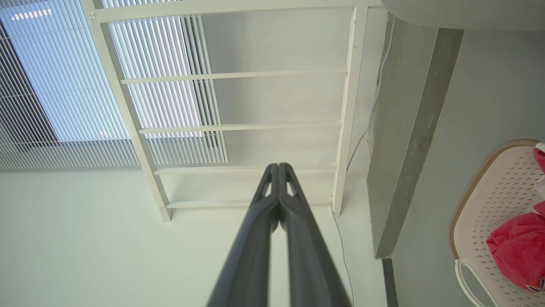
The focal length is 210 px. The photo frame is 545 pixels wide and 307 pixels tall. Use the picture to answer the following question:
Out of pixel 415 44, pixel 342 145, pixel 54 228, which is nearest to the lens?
pixel 415 44

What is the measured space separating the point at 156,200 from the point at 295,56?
94.3 centimetres

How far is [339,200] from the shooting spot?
0.98 metres

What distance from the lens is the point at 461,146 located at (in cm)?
55.8

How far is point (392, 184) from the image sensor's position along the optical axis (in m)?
0.80

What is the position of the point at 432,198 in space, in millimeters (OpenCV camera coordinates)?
(530, 148, 679)

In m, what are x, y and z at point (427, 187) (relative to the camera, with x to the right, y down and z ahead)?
(0.528, 0.117, 0.701)

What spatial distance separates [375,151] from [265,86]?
0.59 m

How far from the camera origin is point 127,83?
2.552ft

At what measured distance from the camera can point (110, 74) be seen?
746 millimetres

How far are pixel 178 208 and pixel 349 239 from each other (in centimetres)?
87.2

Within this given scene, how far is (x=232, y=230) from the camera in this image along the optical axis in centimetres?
102.3

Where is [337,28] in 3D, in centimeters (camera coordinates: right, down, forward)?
(27.0, -52.6, 86.6)

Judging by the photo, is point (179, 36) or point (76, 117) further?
point (76, 117)

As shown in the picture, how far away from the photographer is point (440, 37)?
532 millimetres

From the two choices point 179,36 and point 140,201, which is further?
point 140,201

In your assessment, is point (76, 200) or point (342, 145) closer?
point (342, 145)

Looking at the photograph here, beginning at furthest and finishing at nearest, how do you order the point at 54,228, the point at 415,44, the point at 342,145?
1. the point at 54,228
2. the point at 342,145
3. the point at 415,44

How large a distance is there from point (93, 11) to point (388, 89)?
1.08 metres

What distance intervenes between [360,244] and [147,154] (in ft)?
3.47

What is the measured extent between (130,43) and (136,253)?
3.145ft

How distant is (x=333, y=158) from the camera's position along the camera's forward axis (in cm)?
111.9

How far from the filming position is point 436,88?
1.943ft
